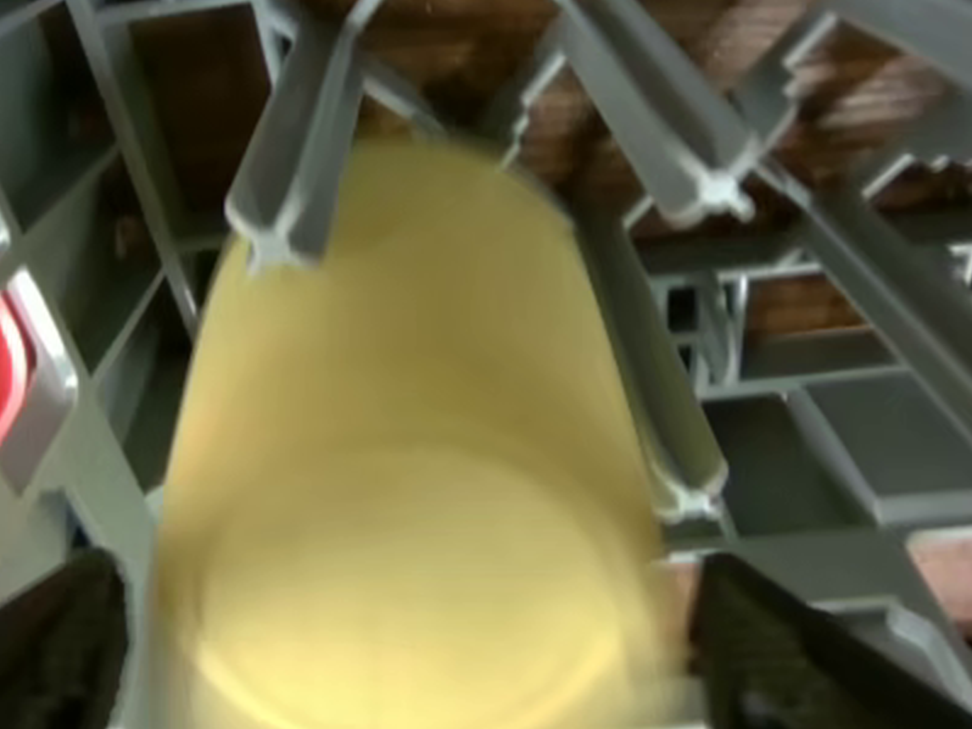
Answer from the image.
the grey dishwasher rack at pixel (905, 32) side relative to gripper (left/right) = Right.
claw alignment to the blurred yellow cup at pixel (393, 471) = 0 centimeters left, 2 centimeters up.
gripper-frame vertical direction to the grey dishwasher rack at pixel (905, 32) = Up.
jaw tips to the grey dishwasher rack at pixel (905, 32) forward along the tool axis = 7 centimeters.
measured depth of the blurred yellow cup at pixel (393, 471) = 8 centimeters.
